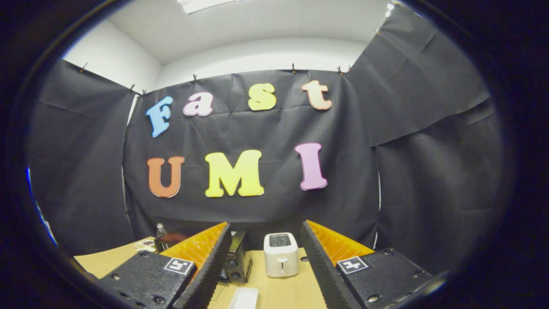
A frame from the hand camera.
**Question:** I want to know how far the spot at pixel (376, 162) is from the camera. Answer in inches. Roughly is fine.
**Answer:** 36 inches

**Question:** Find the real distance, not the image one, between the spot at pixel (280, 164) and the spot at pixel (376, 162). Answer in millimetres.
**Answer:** 652 millimetres

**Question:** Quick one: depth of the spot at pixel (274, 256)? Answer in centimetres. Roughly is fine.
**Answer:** 45 centimetres

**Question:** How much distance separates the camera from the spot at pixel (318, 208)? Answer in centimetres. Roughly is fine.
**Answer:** 88 centimetres

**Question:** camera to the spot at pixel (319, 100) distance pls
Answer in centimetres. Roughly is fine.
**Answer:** 106 centimetres

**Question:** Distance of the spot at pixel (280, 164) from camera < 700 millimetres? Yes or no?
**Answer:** No

